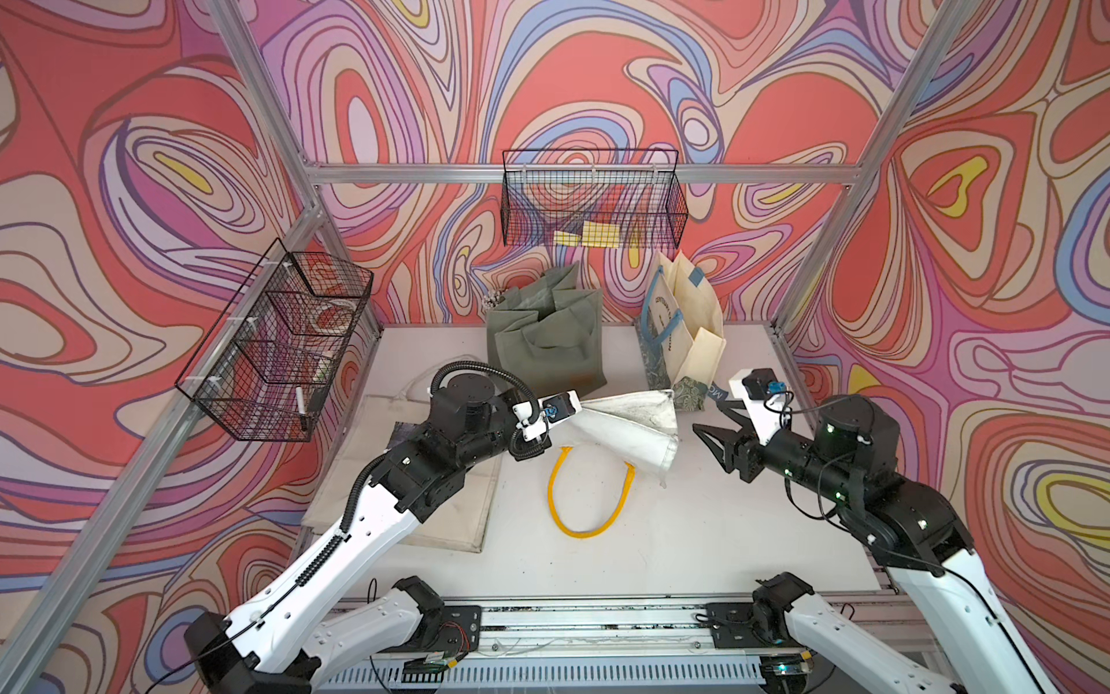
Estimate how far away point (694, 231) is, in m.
1.042
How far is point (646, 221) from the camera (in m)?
1.039
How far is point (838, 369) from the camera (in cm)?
101.9
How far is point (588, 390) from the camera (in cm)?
107.5
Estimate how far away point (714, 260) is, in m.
1.123
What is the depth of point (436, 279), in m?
1.157
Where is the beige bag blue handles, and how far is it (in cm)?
(681, 337), 92.1 cm
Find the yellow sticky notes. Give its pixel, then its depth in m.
(600, 233), 0.936 m
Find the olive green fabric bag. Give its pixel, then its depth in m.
(544, 329), 0.843 m
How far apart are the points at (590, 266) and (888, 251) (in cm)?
64.6
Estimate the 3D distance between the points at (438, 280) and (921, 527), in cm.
108.2
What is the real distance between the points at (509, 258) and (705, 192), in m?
0.499
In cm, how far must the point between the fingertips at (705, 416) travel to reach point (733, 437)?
8.9
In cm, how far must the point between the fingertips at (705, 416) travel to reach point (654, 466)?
11.6
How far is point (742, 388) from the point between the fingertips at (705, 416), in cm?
11.8
